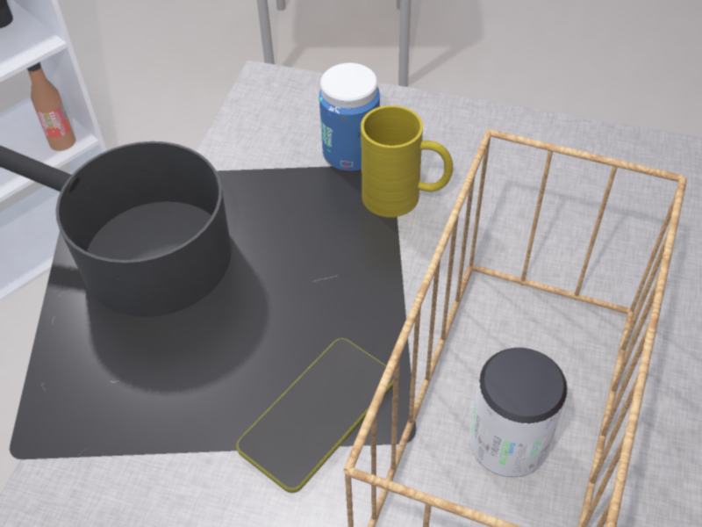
Is it the pot near [139, 223] or the phone near [313, 415] that's farther from the camera? the pot
How far do you reckon the pot near [139, 223] is from the jar near [346, 112]? A rough figure will do. 267 millimetres
Work out how far the can near [516, 411] is from the camera's viewpoint. A rough figure will do. 718 millimetres
Farther one, the jar near [346, 112] or pixel [322, 441]? the jar near [346, 112]
Quick sanity check: pixel [161, 167] more than 500 millimetres out from the camera? Write 1 for yes and 0 for no. 1
Less than 700 millimetres from the camera: is that where pixel [217, 256] is? Write 1 for yes and 0 for no. 0
